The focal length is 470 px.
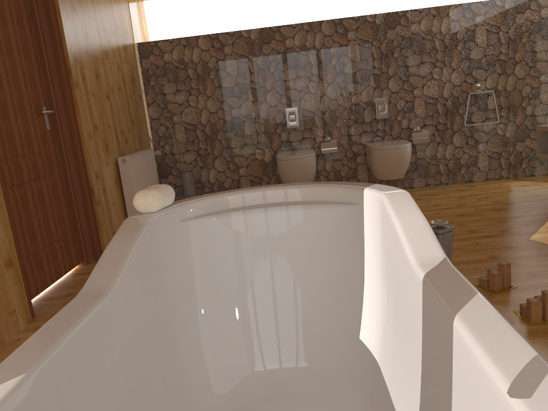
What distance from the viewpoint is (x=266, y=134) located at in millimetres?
4752

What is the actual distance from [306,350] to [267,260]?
342 millimetres

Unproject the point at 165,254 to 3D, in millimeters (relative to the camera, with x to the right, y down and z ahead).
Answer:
(-343, 155, 1502)

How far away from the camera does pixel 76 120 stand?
3292 millimetres

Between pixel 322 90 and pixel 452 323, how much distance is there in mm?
4052

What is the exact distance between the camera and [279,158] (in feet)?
14.3

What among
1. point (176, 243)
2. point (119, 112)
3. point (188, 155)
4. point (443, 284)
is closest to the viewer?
point (443, 284)

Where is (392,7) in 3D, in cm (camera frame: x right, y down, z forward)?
(111, -186, 445)

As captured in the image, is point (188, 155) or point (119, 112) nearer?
point (119, 112)

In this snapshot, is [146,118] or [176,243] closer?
[176,243]

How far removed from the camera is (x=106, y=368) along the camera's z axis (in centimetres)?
104

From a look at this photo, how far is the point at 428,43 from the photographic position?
4.51 meters

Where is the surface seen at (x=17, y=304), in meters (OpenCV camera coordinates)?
(-1.30, 0.50, 2.40)

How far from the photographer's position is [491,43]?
448cm

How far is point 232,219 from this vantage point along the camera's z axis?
1.69m

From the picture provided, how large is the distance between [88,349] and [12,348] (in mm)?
1564

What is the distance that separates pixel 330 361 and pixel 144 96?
381cm

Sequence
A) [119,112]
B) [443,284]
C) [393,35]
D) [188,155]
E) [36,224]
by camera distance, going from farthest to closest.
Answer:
[188,155]
[393,35]
[119,112]
[36,224]
[443,284]

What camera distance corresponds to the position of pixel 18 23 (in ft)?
9.63

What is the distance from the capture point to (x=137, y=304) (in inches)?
49.6

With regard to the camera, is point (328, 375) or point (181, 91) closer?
point (328, 375)

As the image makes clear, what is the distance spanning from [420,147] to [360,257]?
3.31 metres

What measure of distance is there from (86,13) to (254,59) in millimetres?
1593
